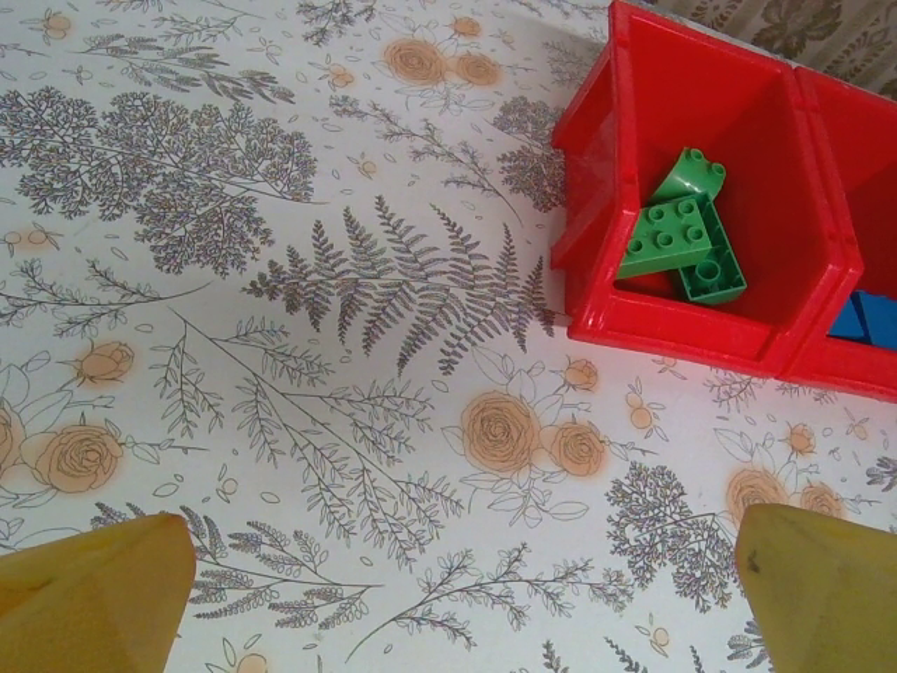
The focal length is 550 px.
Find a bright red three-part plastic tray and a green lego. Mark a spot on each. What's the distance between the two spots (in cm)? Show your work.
Bright red three-part plastic tray: at (805, 143), depth ≈ 29.1 cm
Green lego: at (670, 239), depth ≈ 29.0 cm
Offset in the image plane ≈ 9.0 cm
Depth offset = 29.1 - 29.0 = 0.1 cm
Distance = √(offset in the image plane² + depth offset²) = √(9.0² + 0.1²) = 9.0 cm
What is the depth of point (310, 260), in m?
0.271
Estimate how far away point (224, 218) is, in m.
0.267
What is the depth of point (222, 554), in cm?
21.2
